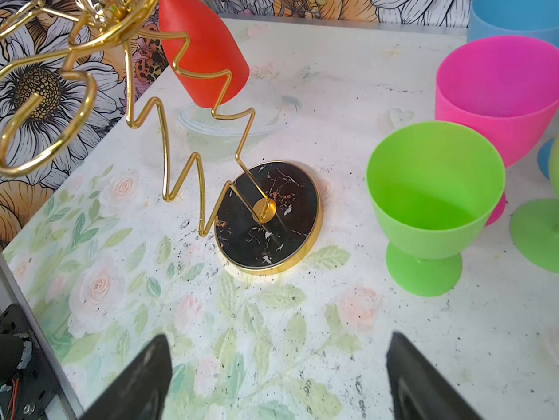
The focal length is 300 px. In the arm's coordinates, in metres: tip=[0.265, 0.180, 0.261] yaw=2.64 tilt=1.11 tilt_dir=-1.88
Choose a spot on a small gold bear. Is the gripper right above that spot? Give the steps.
Small gold bear: at (104, 2)
Where the gripper would land: (363, 384)
Offset right in the picture ≈ -0.092 m
Offset up in the picture ≈ 0.174 m
Picture right, in the arm's axes = (cos(yaw), sin(yaw)) = (cos(2.64), sin(2.64)) = (-0.877, 0.481)
Picture up, in the arm's axes = (-sin(yaw), cos(yaw)) = (-0.481, -0.877)
Move = offset right * picture right + offset up * picture up = -0.092 * (-0.877, 0.481) + 0.174 * (-0.481, -0.877) = (-0.003, -0.197) m
Goal = tip + move = (0.265, 0.180) + (-0.003, -0.197) = (0.262, -0.017) m
Length of the move = sqrt((-0.003)^2 + (-0.197)^2) = 0.197 m
Lined up (within 0.02 m)? 0.197 >= 0.02, so no
